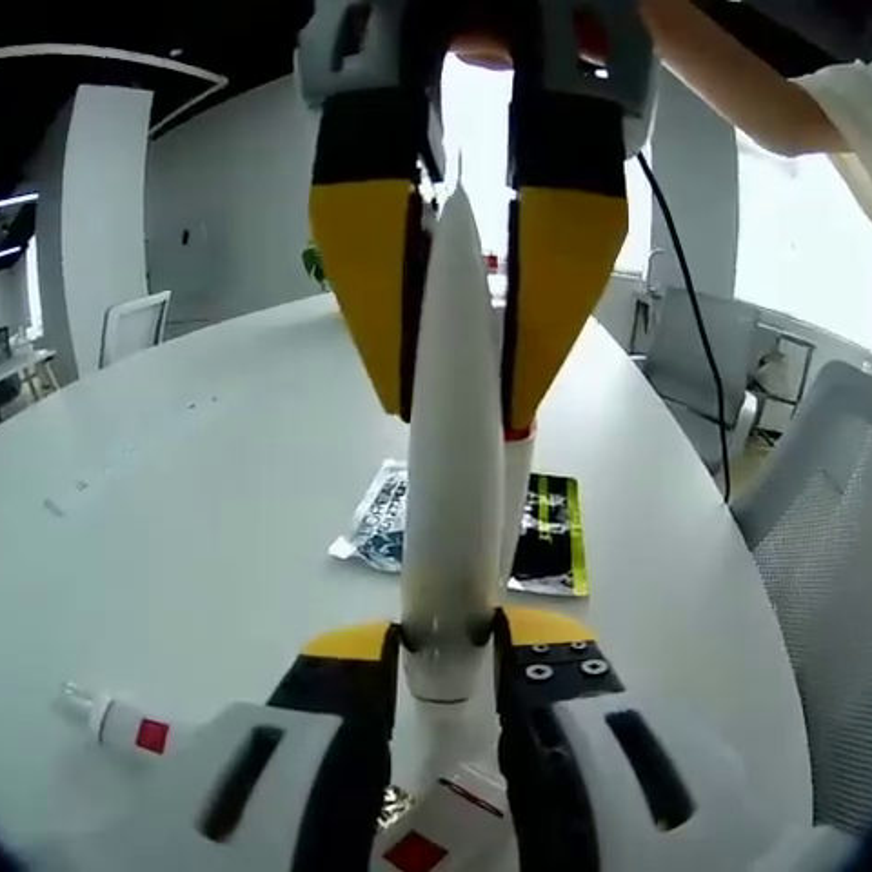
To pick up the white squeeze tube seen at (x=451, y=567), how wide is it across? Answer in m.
0.019 m

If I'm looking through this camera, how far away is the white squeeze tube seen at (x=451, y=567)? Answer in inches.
3.4 in

